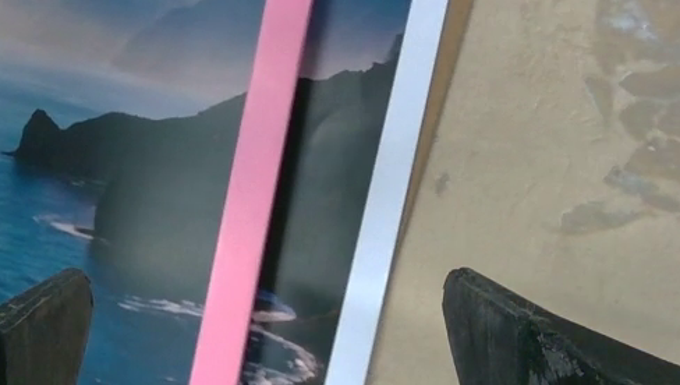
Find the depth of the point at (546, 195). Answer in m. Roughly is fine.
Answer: 0.27m
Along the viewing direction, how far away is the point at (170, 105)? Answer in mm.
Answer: 288mm
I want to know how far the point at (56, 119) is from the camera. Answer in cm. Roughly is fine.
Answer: 29cm
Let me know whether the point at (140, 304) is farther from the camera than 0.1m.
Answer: yes
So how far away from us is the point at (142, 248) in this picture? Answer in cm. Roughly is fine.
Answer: 28cm
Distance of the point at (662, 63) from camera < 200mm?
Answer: no
